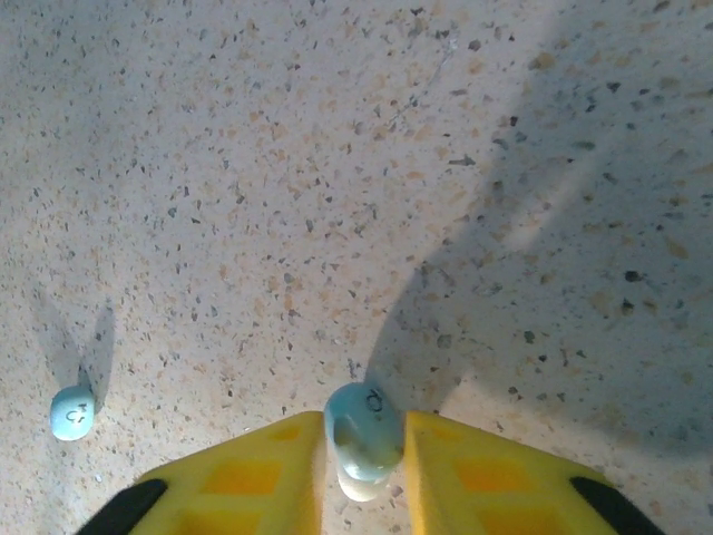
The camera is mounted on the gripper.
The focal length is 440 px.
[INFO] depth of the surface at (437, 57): 4 inches.
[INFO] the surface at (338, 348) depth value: 4 inches.
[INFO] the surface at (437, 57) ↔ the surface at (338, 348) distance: 3 inches.
